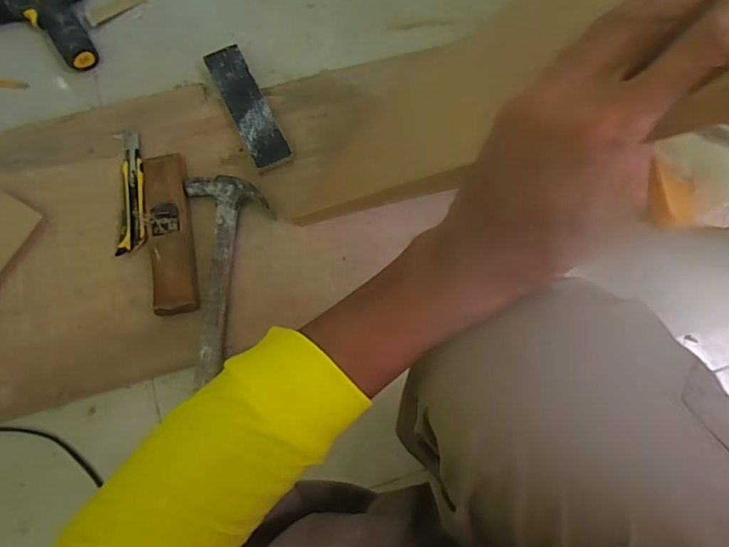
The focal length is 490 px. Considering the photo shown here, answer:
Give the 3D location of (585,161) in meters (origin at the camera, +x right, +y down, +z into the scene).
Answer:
(0.092, -0.047, 0.207)

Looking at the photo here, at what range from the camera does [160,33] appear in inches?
30.69

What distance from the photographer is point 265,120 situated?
2.377 ft

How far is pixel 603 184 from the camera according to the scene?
0.214 m

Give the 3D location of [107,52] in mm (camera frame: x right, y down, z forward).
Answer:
(-431, -372, 785)

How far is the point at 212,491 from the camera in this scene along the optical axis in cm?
23.9

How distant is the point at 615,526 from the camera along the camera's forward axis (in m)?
0.253

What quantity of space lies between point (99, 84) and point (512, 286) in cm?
80.0

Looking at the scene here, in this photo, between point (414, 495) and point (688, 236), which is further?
point (688, 236)

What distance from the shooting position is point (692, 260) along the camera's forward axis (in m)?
0.692

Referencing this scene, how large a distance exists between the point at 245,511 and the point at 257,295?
0.437m

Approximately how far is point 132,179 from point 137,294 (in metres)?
0.181

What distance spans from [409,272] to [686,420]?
0.506 ft

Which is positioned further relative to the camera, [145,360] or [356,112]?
[356,112]

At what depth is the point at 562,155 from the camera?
212 mm

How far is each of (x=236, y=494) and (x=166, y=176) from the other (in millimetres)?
554

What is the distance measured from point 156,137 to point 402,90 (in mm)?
387

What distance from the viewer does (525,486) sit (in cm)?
25.4

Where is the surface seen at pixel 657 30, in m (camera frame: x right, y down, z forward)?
(0.120, -0.100, 0.202)

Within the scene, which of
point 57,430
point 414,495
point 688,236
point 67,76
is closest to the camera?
point 414,495

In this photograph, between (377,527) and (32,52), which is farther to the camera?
(32,52)

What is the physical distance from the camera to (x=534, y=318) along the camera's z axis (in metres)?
0.251

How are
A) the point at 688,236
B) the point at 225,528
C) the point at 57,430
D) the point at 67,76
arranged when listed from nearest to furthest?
the point at 225,528 < the point at 57,430 < the point at 688,236 < the point at 67,76
